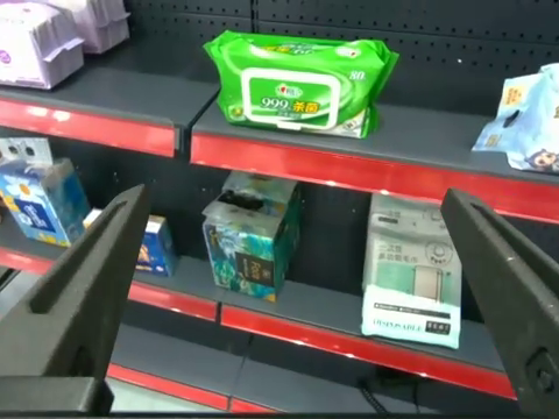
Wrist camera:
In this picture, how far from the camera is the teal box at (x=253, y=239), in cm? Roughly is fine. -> Roughly 64 cm
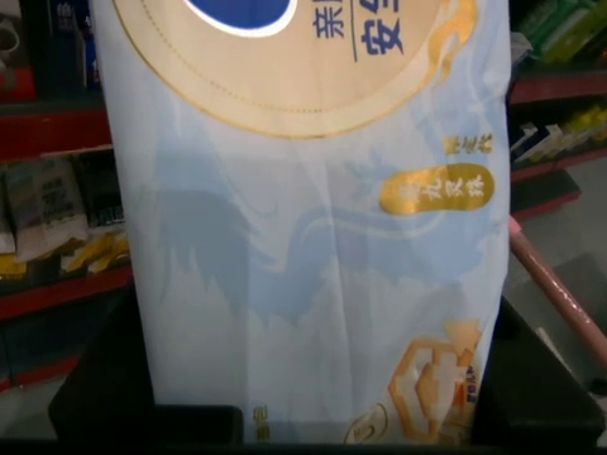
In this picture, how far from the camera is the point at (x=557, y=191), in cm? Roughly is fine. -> Roughly 186 cm
